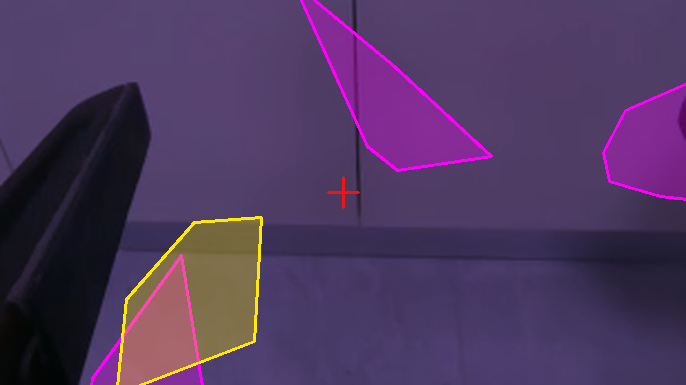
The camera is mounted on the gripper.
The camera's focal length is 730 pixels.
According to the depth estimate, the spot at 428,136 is 0.78 m from the camera.
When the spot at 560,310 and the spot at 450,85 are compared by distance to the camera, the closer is the spot at 450,85.
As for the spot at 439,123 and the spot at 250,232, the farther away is the spot at 250,232.
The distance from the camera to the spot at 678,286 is 0.94 m.
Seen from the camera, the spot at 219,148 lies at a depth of 0.81 m.
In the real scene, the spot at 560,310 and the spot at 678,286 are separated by 0.17 m, point to point.
